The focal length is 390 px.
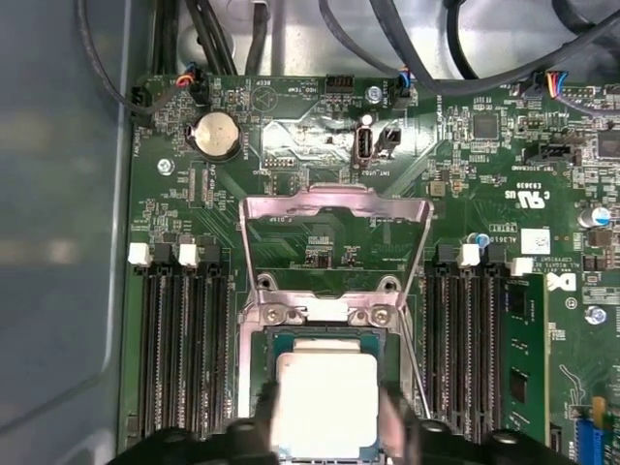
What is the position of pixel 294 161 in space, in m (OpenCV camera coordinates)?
(-0.006, -0.034, 0.175)

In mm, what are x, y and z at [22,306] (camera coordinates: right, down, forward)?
(-85, 21, 114)

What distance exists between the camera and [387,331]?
167 millimetres

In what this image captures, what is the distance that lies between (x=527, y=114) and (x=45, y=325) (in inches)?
8.37

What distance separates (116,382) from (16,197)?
0.093 metres

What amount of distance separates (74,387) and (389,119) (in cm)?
16.9

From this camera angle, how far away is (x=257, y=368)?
0.167 meters

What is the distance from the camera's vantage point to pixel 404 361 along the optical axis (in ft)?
0.548

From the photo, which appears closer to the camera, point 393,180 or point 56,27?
point 56,27

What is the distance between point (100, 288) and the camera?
156 mm

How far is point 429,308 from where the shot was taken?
0.168m

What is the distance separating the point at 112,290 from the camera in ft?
0.537

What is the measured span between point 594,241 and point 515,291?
0.050m

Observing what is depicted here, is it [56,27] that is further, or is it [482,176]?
[482,176]

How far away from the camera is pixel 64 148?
0.132m

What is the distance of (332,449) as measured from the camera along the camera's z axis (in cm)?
15.7

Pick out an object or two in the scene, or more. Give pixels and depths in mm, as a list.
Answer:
- single cpu (325, 408): 156 mm
- green motherboard (174, 195): 174 mm
